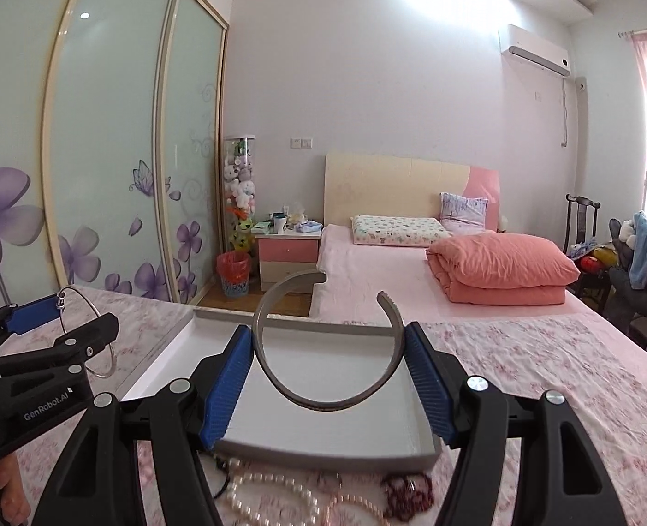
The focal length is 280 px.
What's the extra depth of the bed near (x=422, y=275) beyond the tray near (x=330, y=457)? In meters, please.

1.21

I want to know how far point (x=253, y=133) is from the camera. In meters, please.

2.09

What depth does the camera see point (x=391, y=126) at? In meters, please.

2.01

